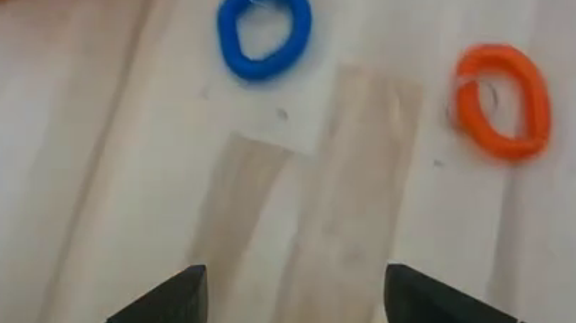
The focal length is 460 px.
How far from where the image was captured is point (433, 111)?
22.2cm

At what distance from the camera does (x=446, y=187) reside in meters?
0.212

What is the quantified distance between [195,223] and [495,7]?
18.0 centimetres

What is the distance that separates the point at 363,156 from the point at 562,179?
3.53 inches

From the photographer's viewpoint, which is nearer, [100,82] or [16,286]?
[16,286]

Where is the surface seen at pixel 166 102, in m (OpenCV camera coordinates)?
(-0.058, -0.028, 0.219)

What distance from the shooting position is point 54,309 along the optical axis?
191 millimetres

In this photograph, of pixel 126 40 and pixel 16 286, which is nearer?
pixel 16 286

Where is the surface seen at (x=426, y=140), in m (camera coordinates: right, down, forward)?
(0.063, -0.009, 0.218)

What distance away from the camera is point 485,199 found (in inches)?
8.31

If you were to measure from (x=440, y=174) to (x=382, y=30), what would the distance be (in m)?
0.076

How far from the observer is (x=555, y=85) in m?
0.228

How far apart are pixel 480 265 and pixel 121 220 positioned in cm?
16.0

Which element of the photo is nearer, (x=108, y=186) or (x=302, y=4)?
(x=108, y=186)

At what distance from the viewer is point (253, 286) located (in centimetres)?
19.7

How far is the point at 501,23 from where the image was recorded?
0.237 m

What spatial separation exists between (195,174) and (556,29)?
0.617 feet

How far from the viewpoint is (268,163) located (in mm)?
212

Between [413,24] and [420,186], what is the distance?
81 millimetres

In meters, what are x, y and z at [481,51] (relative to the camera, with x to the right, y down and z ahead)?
(0.089, -0.051, 0.225)

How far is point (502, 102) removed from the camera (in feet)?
0.728
